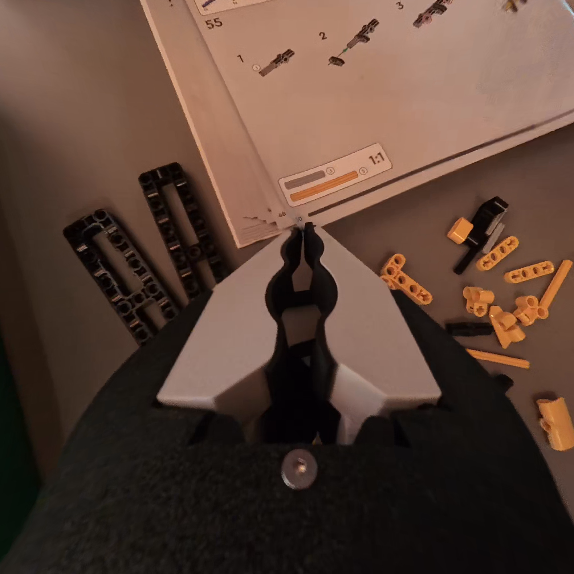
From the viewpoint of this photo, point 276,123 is 170 mm away.
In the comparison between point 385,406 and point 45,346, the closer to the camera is point 385,406.
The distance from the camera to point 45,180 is 164 mm.
